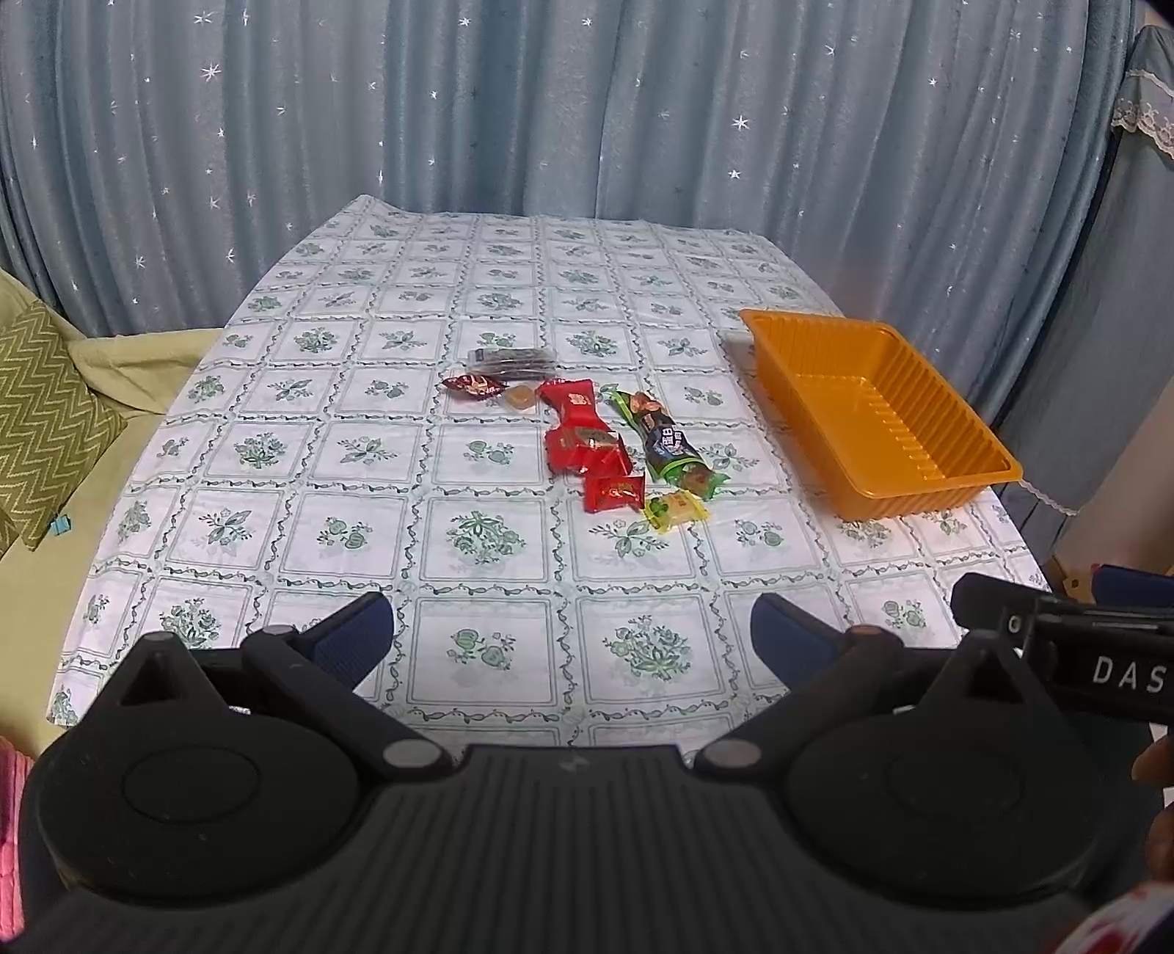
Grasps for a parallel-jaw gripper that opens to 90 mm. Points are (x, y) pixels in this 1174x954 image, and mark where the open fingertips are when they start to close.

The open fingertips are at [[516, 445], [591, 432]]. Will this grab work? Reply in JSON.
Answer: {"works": false, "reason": "blocked"}

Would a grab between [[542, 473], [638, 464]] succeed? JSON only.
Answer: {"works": true}

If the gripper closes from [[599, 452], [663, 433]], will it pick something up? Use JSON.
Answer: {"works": false, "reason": "finger_hits_object"}

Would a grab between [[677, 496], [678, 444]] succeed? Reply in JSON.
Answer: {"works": false, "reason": "finger_hits_object"}

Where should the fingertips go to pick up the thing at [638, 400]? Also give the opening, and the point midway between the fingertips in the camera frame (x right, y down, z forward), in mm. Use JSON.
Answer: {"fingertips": [[620, 436], [682, 420]], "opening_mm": 64, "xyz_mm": [69, -31, 471]}

